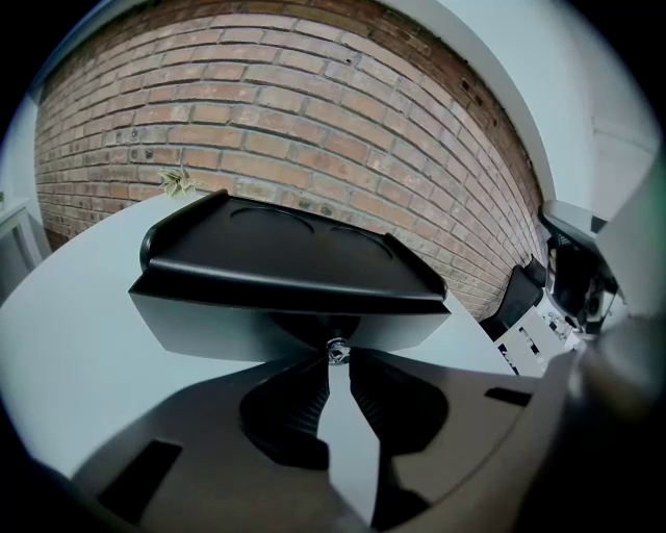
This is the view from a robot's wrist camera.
point (258, 140) depth estimate (cm) = 28.6
point (309, 247) distance from lens (cm) = 13.4
point (307, 192) camera distance (cm) = 37.9
point (457, 348) camera range (cm) = 18.6
